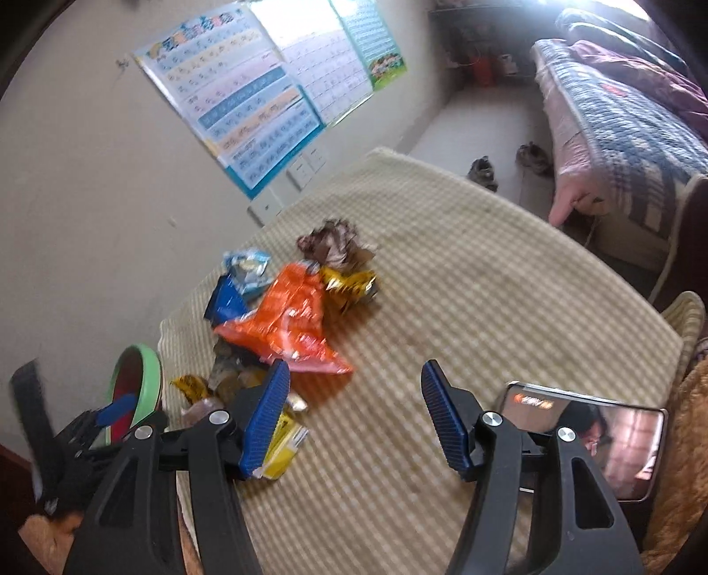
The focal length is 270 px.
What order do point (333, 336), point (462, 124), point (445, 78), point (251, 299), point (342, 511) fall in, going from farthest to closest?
point (445, 78) > point (462, 124) > point (251, 299) > point (333, 336) > point (342, 511)

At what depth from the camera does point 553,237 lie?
0.702 feet

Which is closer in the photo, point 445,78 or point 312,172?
point 312,172

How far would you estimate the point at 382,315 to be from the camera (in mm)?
253

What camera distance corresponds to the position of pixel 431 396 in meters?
0.10

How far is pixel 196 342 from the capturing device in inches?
13.88

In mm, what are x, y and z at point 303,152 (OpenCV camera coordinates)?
(-161, -466, 766)

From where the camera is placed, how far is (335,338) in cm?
26.1

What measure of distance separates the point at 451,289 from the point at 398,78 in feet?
4.36

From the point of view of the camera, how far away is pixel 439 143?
3.817 ft

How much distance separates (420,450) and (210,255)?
66.1 cm

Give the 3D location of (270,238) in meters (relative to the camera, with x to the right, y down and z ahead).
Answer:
(-0.132, -0.095, 0.408)

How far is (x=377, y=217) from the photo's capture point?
13.06 inches

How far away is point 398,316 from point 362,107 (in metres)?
1.02

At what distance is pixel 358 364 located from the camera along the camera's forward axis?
236 mm

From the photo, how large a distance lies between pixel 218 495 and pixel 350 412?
178mm

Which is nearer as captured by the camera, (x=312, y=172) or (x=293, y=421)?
(x=293, y=421)
